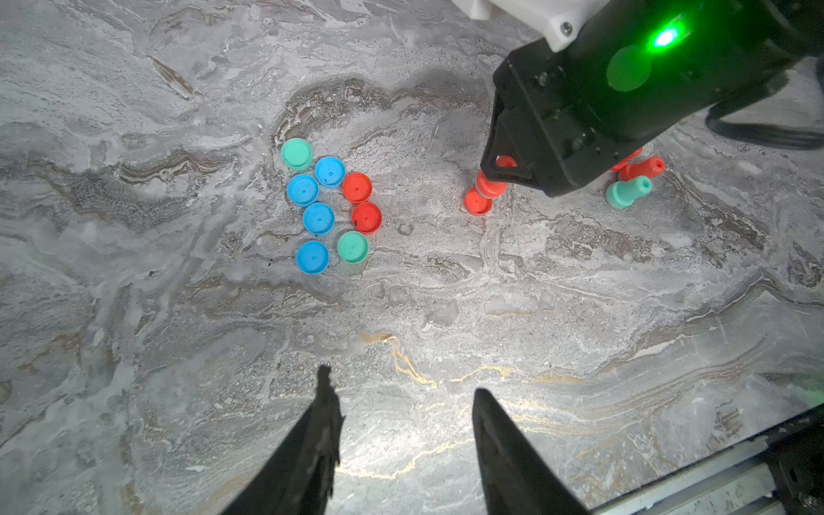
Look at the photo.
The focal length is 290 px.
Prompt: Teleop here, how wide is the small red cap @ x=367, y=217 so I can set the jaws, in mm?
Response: Roughly 26 mm

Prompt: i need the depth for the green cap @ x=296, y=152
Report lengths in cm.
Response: Roughly 26 cm

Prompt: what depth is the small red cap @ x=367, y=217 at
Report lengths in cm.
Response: Roughly 25 cm

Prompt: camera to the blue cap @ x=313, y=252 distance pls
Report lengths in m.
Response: Roughly 0.24 m

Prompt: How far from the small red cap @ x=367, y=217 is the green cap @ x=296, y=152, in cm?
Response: Roughly 8 cm

